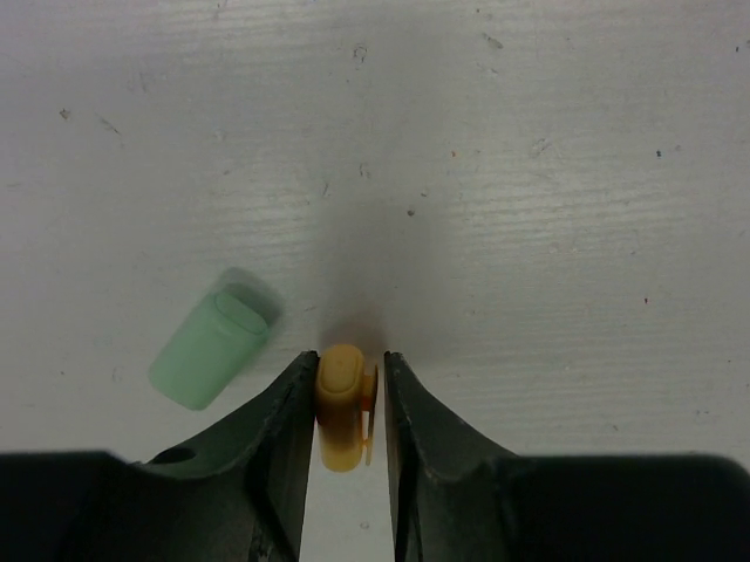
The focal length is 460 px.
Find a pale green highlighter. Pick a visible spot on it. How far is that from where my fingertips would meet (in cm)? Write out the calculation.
Where the fingertips would meet: pixel (356, 360), depth ≈ 14.8 cm
Pale green highlighter: pixel (223, 333), depth ≈ 13.9 cm
Forward = object depth − fingertip depth = 13.9 − 14.8 = -0.9 cm
Right of the fingertips ≈ -4.0 cm
Down from the fingertips ≈ -1.0 cm
Distance = √(forward² + right² + down²) = √((-0.9)² + (-4.0)² + (-1.0)²) = 4.2 cm
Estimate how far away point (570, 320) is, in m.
0.151
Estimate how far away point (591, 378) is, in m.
0.161
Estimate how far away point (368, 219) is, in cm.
13.9
